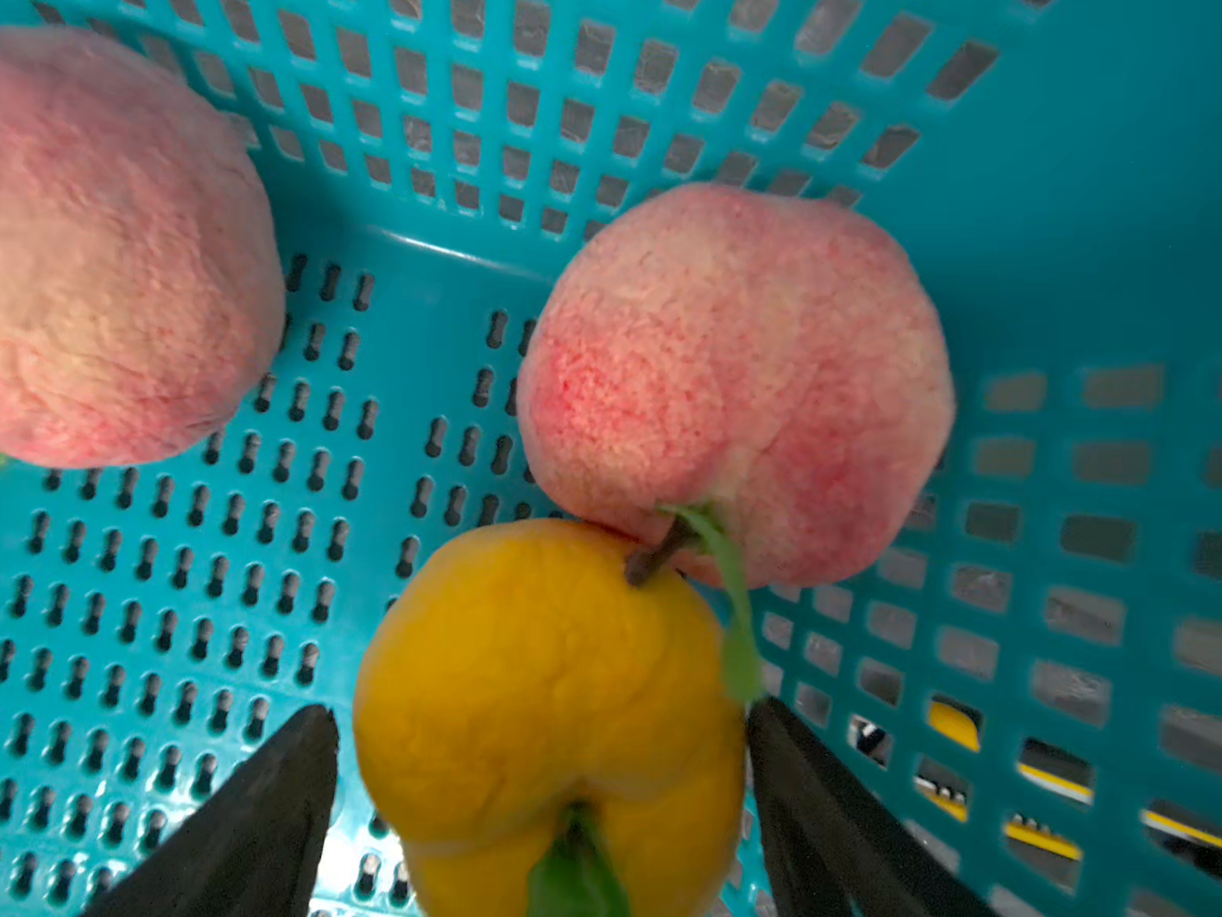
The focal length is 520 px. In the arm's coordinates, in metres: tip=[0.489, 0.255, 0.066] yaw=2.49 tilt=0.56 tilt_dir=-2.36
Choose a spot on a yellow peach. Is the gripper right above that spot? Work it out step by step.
Yellow peach: at (546, 687)
Where the gripper would land: (542, 749)
Gap right in the image: about -0.001 m
Gap up in the image: about 0.017 m
Image right, in the arm's axes = (cos(yaw), sin(yaw)) = (cos(2.49), sin(2.49)) = (-0.795, 0.606)
Image up, in the arm's axes = (-sin(yaw), cos(yaw)) = (-0.606, -0.795)
Move = gap right * image right + gap up * image up = -0.001 * (-0.795, 0.606) + 0.017 * (-0.606, -0.795) = (-0.010, -0.014) m
New position = tip + move = (0.489, 0.255) + (-0.010, -0.014) = (0.479, 0.241) m
Distance to move = sqrt((-0.010)^2 + (-0.014)^2) = 0.017 m
Lined up (within 0.02 m)? 0.017 < 0.02, so yes
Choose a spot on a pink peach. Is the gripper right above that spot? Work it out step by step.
Pink peach: at (734, 379)
Where the gripper would land: (542, 749)
Gap right in the image: about 0.026 m
Gap up in the image: about 0.059 m
Image right, in the arm's axes = (cos(yaw), sin(yaw)) = (cos(2.49), sin(2.49)) = (-0.795, 0.606)
Image up, in the arm's axes = (-sin(yaw), cos(yaw)) = (-0.606, -0.795)
Move = gap right * image right + gap up * image up = 0.026 * (-0.795, 0.606) + 0.059 * (-0.606, -0.795) = (-0.056, -0.031) m
New position = tip + move = (0.489, 0.255) + (-0.056, -0.031) = (0.433, 0.224) m
Distance to move = sqrt((-0.056)^2 + (-0.031)^2) = 0.064 m
Lined up (within 0.02 m)? 0.064 >= 0.02, so no
